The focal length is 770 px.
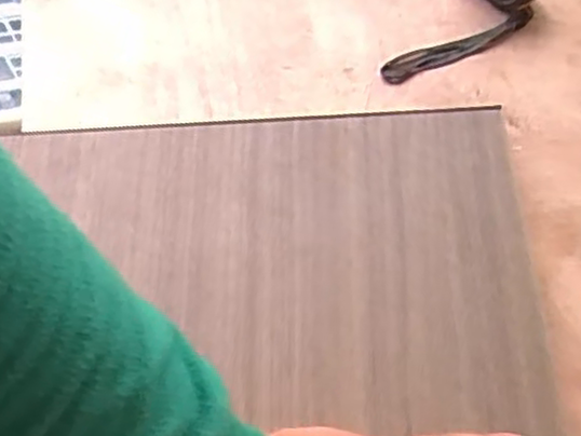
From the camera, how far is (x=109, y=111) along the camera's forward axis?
51.9 cm

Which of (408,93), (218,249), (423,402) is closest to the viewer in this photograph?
(423,402)

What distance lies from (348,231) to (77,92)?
0.712 ft

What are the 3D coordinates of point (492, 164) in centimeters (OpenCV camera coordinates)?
(11.8, -3.1, 44.5)

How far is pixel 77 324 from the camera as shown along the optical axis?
0.242m

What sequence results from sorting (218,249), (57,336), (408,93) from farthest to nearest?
(408,93)
(218,249)
(57,336)

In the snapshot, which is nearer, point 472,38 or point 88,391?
point 88,391

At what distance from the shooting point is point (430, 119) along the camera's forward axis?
0.465m

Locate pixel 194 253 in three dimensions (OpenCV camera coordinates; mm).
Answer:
(-52, 19, 430)

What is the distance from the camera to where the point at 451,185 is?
0.440 m

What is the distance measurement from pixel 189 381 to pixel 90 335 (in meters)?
0.055

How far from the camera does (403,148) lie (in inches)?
17.94

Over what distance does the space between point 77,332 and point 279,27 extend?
1.150 ft

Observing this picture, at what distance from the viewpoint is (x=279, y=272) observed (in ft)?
1.393

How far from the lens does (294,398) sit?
0.390m

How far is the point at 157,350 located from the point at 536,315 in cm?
21.7

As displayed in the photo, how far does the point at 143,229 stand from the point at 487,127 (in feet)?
0.691

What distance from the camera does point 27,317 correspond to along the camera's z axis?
228mm

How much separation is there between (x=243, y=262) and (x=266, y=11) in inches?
8.45

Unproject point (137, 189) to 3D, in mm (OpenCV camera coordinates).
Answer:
(-89, -17, 456)

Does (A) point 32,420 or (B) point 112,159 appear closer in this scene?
(A) point 32,420

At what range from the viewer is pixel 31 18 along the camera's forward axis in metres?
0.561

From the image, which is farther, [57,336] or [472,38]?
[472,38]
